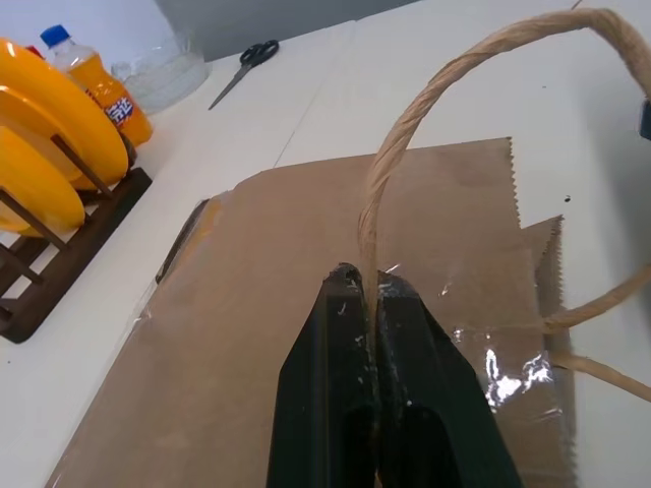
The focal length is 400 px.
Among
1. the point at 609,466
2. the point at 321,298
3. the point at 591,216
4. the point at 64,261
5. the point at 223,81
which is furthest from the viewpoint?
the point at 223,81

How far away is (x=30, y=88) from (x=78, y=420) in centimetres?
31.4

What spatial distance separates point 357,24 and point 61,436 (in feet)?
1.984

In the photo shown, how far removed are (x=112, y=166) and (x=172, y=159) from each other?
7.6 centimetres

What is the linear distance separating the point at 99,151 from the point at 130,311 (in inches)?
7.60

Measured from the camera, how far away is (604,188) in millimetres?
224

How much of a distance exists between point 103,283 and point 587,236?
359 mm

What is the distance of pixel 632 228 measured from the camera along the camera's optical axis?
202mm

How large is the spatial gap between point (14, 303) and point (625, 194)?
453 mm

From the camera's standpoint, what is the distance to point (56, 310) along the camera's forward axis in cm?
34.5

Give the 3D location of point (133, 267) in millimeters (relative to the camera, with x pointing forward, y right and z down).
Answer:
(344, -163, 18)

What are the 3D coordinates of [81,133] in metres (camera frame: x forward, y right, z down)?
(0.392, -0.238, -0.112)

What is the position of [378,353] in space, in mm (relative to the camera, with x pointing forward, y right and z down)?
(69, 9, 18)

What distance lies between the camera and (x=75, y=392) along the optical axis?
0.868 feet

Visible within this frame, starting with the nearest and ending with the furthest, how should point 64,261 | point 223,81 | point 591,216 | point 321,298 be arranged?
point 321,298 → point 591,216 → point 64,261 → point 223,81

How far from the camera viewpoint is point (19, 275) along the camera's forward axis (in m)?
0.410

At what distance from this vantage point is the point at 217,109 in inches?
21.55

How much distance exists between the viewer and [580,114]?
0.271 m

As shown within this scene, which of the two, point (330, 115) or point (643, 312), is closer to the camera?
point (643, 312)

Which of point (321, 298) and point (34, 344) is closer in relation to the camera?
point (321, 298)

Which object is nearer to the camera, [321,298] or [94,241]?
[321,298]

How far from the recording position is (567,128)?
0.867 ft

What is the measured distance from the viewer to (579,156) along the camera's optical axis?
0.809 feet
